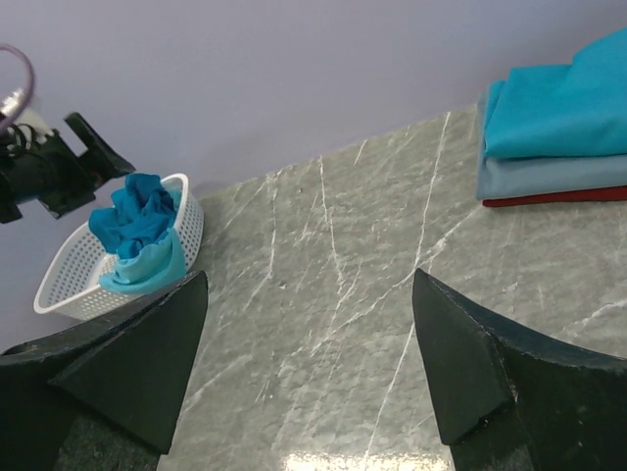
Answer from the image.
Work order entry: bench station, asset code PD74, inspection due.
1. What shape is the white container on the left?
Rounded, with an open top
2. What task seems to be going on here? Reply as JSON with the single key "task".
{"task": "folding and stacking laundry from a basket"}
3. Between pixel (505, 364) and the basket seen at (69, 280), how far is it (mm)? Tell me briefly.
The estimated distance from pixel (505, 364) to the basket seen at (69, 280) is 930 mm.
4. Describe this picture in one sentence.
Two dark gripper fingers reach over a grey marbled surface, with crumpled teal cloth in a white basket on the left and a neat stack of folded fabric on the right.
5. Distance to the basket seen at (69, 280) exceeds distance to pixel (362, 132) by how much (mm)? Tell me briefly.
The difference in camera distance, the basket seen at (69, 280) minus pixel (362, 132), is 105 mm.
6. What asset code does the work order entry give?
The asset code is PD74.
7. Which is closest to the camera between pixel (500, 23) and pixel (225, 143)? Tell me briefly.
Comparing pixel (500, 23) with pixel (225, 143), the nearer to the camera is pixel (500, 23).
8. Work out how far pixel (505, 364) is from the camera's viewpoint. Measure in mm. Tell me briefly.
The camera is separated from pixel (505, 364) by 73 mm.
